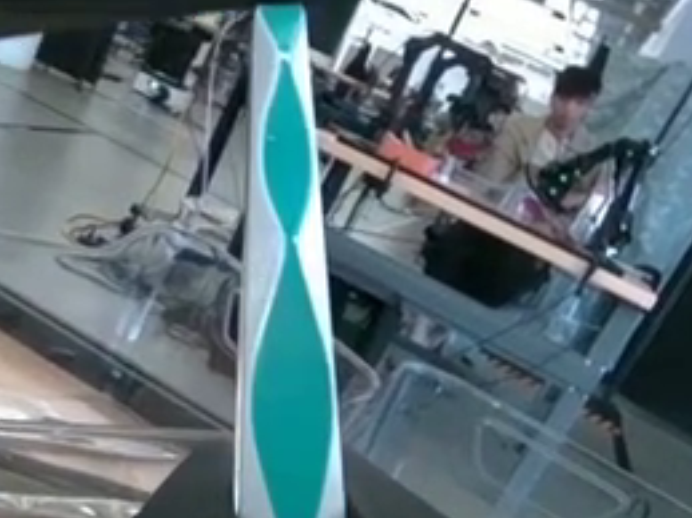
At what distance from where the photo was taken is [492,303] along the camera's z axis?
358.0 centimetres

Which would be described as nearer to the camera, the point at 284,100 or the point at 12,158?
the point at 284,100

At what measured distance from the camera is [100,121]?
499.8 centimetres

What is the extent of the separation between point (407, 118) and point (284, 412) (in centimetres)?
355.2

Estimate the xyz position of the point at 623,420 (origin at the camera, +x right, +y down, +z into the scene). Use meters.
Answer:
(1.364, 0.821, 4.610)

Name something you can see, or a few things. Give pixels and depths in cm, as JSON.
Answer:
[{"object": "utensil", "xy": [279, 252], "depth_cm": 10.1}]

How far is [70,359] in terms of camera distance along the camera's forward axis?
0.493 m

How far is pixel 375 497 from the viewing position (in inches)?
3.49

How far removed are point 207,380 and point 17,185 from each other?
3.643m

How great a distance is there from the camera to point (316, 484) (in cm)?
8.4

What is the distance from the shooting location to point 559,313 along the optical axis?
3.557 metres

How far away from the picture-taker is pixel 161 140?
4898 millimetres

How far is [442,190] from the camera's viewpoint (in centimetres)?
317.4

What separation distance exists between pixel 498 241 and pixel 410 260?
13.48 inches

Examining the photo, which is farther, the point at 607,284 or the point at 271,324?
the point at 607,284

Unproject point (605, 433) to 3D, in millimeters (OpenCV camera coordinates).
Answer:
(1156, 806, 4171)

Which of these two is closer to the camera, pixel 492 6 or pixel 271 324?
pixel 271 324

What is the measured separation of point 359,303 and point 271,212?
302.6 cm
